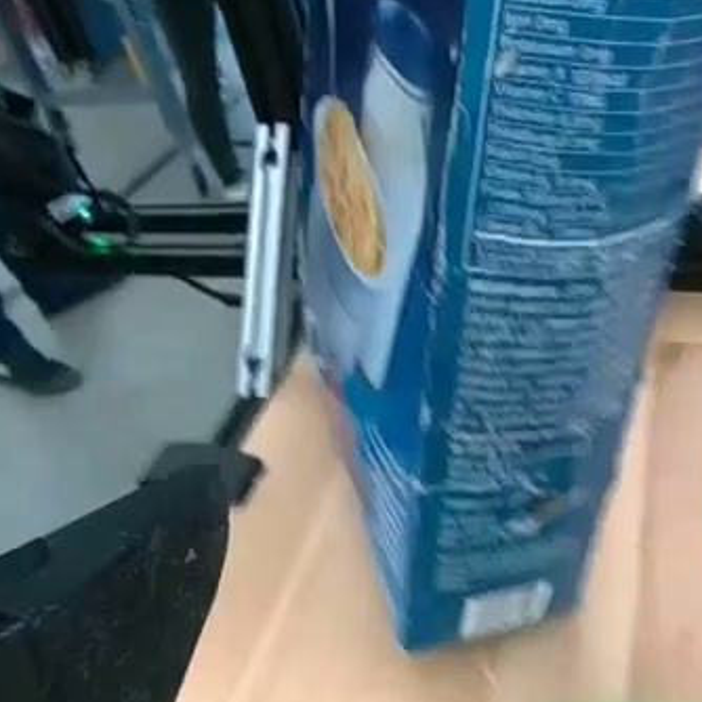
- approach-axis distance from the fingertips to the blue cereal box at pixel x=482, y=293: 47 mm
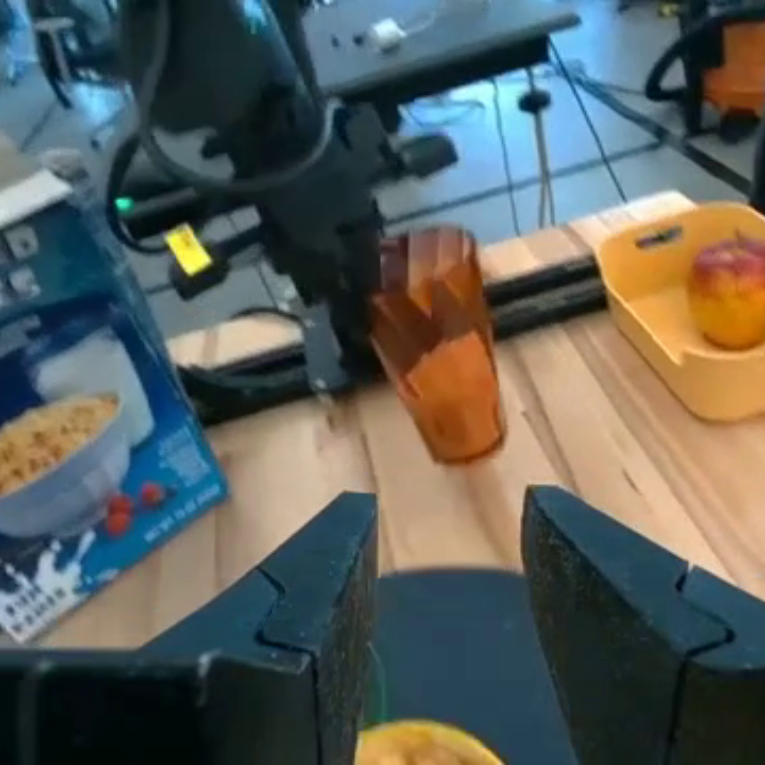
- approach-axis distance from the fingertips to the tumbler: 342 mm
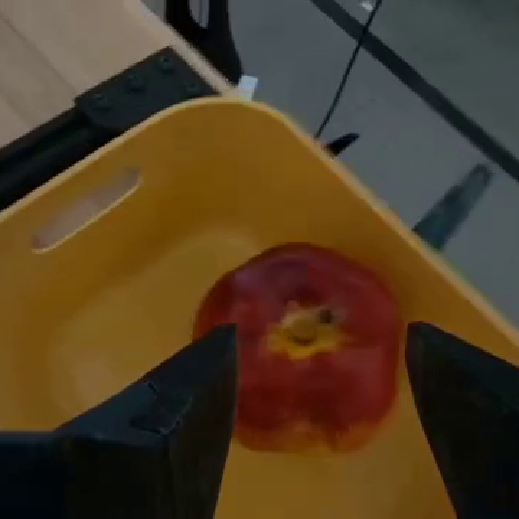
- approach-axis distance from the fingertips to the red apple: 24 mm
